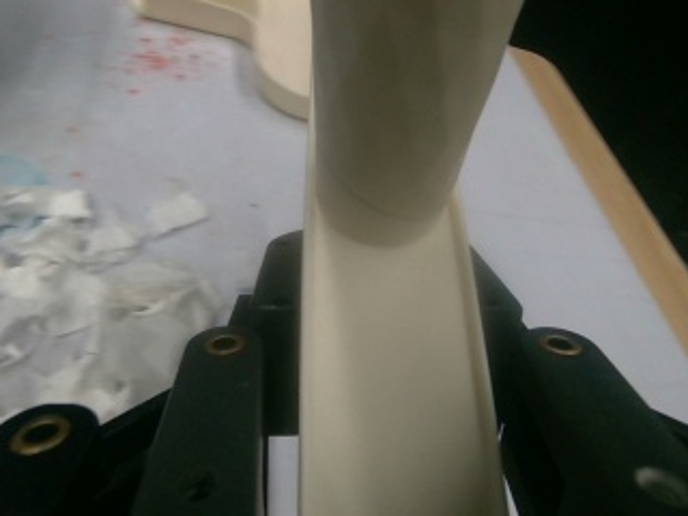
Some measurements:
Operator: What's the range from the camera to the spot at column 106, row 379 (centimeters)?
Robot: about 17 cm
Operator: camera to the spot at column 523, row 351 distance pls
Answer in centimeters.
Robot: about 7 cm
Operator: From this vantage point, how far off is the spot at column 142, row 168 (centimeters)?
Robot: about 23 cm
Operator: I'd like the distance from the camera to the spot at column 162, row 379. Answer in centimeters.
Robot: about 17 cm
Operator: Hey, which is nearer the camera, the spot at column 112, row 149 or the spot at column 411, row 207?
Robot: the spot at column 411, row 207
